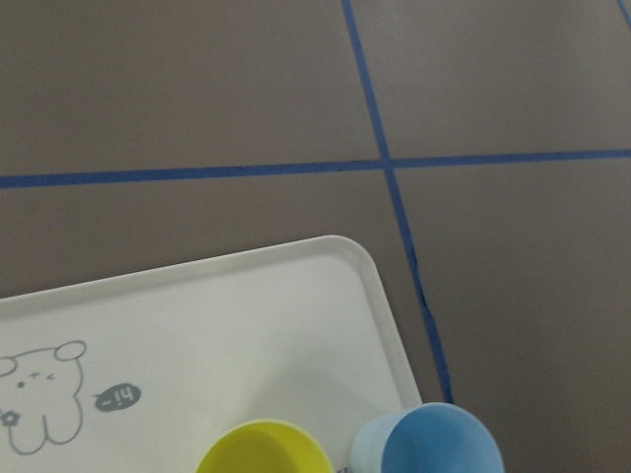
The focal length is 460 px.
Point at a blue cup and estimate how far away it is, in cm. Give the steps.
Location: (435, 438)
Opposite edges: (355, 438), (492, 438)
Size in pixels = 492 - 355 = 137 px
Physical size ~ 9.1 cm
Distance = focal length * physical size / size in pixels = 460 * 9.1 / 137 = 30.6 cm
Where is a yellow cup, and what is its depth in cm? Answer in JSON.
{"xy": [266, 445], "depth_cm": 30.7}
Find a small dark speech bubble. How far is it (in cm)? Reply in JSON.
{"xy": [121, 396], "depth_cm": 29.8}
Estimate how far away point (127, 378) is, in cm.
30.2
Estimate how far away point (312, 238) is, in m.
0.363
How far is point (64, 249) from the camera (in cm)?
31.8
